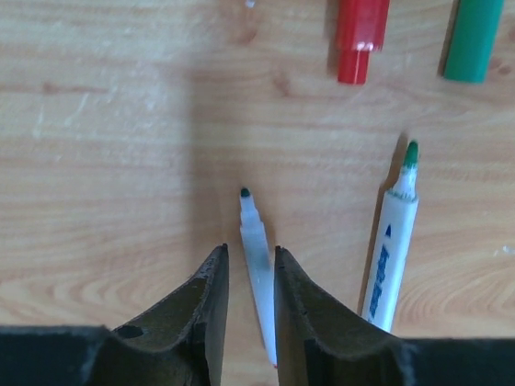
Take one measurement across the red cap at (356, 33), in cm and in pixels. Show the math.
Actual size ≈ 1.4 cm
Edge pixels: (336, 31), (384, 36)
Size in pixels = √((384 - 336)² + (36 - 31)²) = 48 px
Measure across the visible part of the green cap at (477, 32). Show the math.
Actual size ≈ 1.5 cm
Edge pixels: (449, 26), (495, 36)
Size in pixels = √((495 - 449)² + (36 - 26)²) = 47 px
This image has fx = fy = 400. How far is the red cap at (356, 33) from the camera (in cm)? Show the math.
Distance from the camera = focal length × actual size / size in pixels = 400 × 1.4 / 48 = 11.7 cm
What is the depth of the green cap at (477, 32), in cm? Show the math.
Distance from the camera = focal length × actual size / size in pixels = 400 × 1.5 / 47 = 12.8 cm
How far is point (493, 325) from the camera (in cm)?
18.2
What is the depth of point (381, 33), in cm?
11.5
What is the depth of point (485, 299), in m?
0.175
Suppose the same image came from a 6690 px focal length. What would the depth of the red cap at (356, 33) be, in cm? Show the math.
Distance from the camera = focal length × actual size / size in pixels = 6690 × 1.4 / 48 = 195.1 cm
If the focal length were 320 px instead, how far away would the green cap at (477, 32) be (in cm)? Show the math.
Distance from the camera = focal length × actual size / size in pixels = 320 × 1.5 / 47 = 10.2 cm
